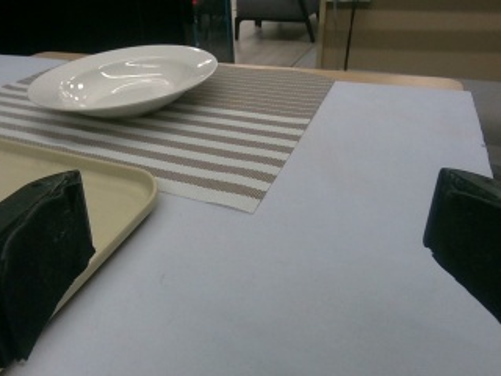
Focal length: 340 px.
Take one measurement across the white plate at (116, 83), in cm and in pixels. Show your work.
True span ≈ 19.8 cm
Opposite edges: (30, 98), (215, 67)
Span in the image = √((215 - 30)² + (98 - 67)²) = 188 px
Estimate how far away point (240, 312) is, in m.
0.17
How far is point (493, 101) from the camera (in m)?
1.99
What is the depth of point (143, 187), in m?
0.26
